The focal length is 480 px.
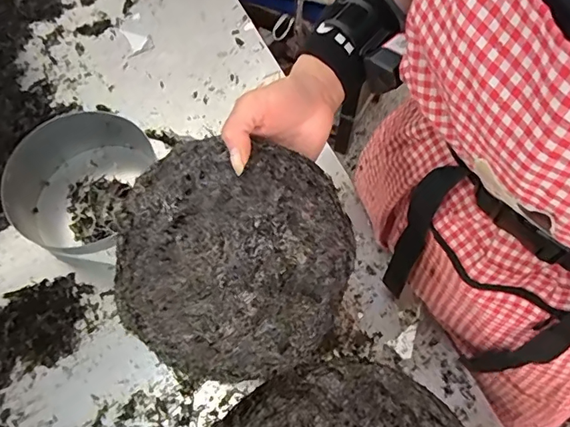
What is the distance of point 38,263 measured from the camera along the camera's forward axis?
26.57 inches

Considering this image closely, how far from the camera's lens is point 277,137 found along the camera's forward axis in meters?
0.408

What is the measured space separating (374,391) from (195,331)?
157 mm

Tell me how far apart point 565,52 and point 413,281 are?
0.392 meters

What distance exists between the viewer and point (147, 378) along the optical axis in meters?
0.610

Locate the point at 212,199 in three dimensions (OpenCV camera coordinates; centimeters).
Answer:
(-5.8, -1.1, 38.8)

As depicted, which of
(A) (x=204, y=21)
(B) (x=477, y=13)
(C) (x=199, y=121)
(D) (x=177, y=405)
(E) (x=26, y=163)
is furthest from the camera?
(A) (x=204, y=21)

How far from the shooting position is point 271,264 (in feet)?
1.300

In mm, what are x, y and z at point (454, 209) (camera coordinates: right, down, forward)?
(150, -4, 429)

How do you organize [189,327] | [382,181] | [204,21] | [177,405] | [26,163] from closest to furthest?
[189,327]
[382,181]
[177,405]
[26,163]
[204,21]

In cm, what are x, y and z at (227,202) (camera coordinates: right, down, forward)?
(-4.6, -0.9, 38.9)

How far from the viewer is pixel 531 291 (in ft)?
1.364

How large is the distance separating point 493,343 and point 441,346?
0.129 meters

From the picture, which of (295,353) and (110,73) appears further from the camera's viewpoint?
(110,73)

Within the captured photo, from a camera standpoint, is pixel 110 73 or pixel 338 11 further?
pixel 110 73

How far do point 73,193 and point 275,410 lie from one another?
1.540 ft

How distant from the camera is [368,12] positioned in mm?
413

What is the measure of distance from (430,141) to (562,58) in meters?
0.244

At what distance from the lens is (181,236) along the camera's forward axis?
390 mm

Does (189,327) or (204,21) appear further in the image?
(204,21)

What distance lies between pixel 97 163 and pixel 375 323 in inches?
18.40

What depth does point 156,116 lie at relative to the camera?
2.500 ft

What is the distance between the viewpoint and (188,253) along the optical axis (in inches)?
15.38
